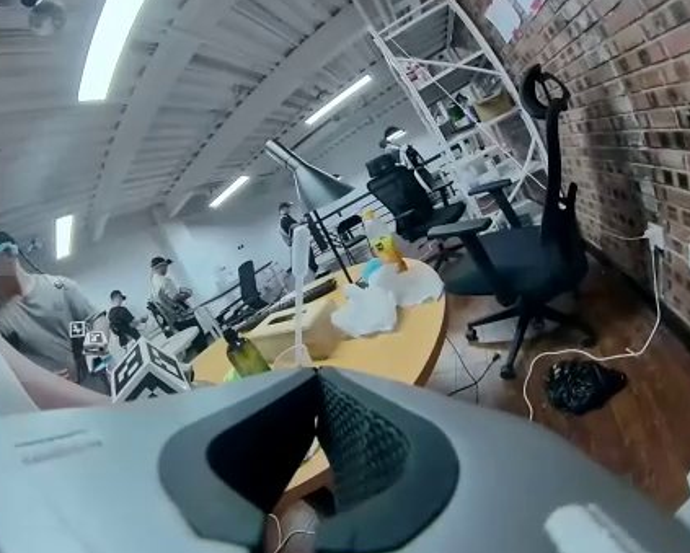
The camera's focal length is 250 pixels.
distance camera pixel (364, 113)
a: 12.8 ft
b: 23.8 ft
a
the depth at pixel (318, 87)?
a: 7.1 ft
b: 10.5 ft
b
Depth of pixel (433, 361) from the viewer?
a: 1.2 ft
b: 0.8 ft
a
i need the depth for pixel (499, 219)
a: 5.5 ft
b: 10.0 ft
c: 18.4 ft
a
